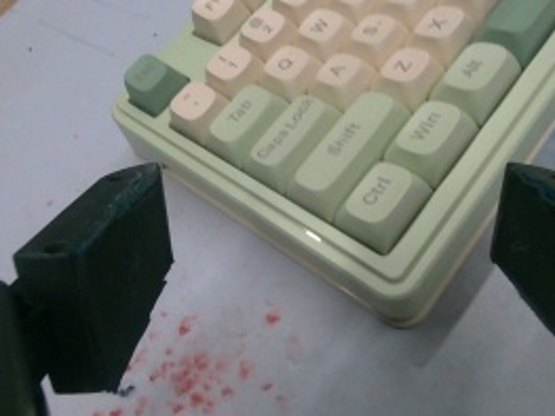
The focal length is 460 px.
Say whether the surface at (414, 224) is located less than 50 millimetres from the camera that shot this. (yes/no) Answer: No.
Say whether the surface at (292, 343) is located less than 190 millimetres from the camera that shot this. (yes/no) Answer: Yes.
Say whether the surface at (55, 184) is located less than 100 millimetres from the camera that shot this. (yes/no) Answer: No.
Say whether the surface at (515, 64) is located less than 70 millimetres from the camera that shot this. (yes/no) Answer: No.
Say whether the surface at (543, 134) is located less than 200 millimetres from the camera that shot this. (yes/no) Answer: Yes.
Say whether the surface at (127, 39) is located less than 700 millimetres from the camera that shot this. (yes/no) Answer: Yes.
